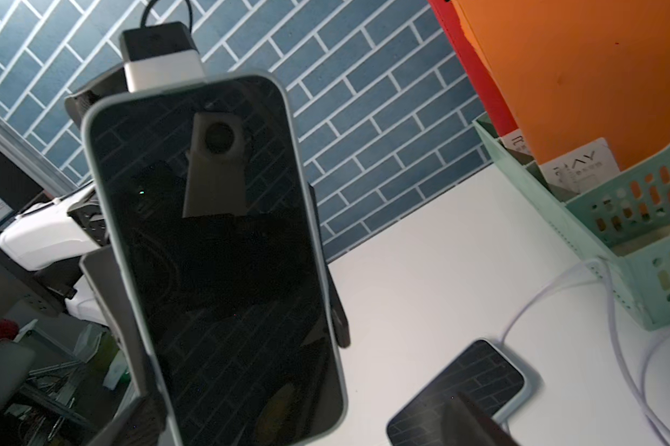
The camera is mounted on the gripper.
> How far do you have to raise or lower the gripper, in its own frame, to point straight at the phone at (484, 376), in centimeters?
down 22.8
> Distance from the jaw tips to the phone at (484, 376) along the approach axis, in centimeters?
19.8
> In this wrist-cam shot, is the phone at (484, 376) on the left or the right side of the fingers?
right
